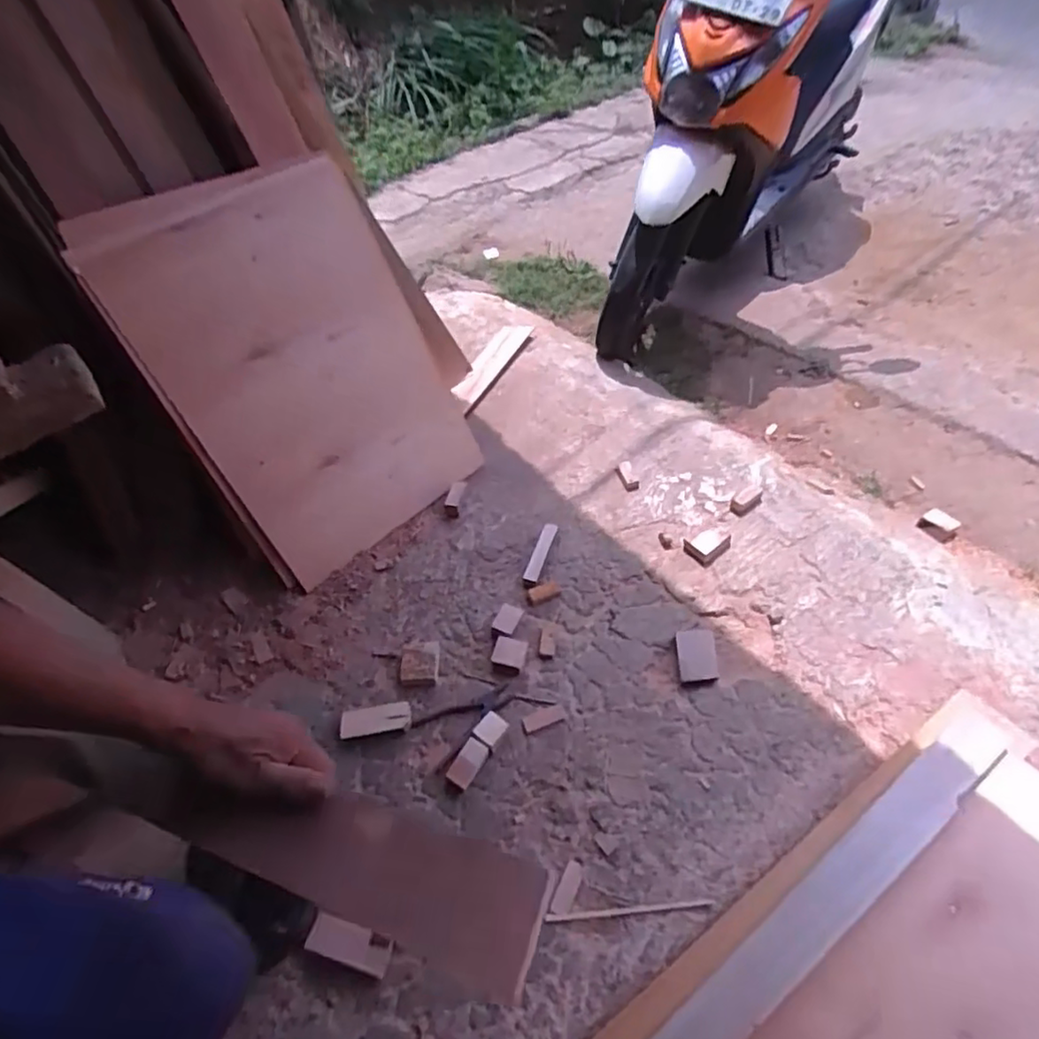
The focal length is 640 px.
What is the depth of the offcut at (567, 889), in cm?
101.3
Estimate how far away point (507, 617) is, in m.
1.298
